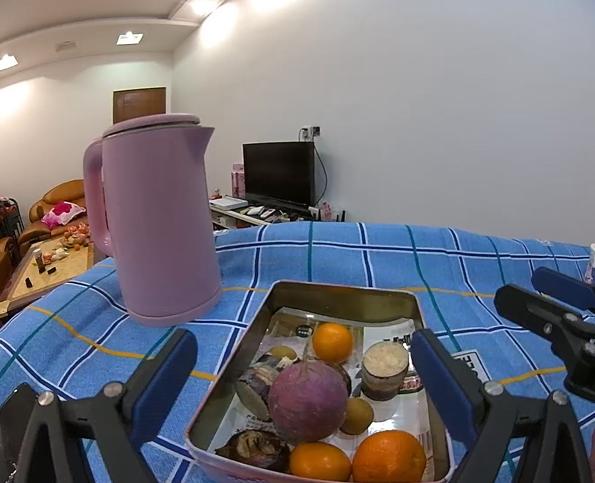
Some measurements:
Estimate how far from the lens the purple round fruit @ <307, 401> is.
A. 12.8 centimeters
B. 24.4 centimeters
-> A
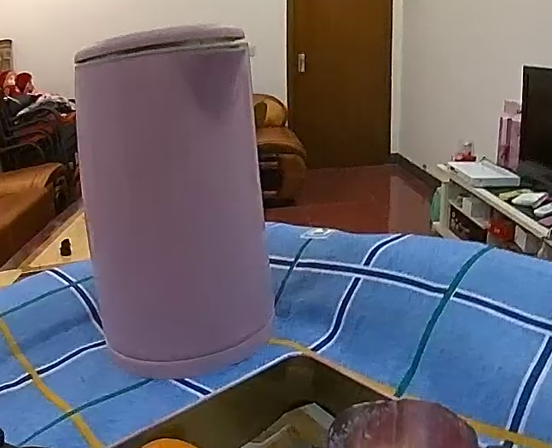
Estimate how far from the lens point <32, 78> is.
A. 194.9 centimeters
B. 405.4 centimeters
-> B
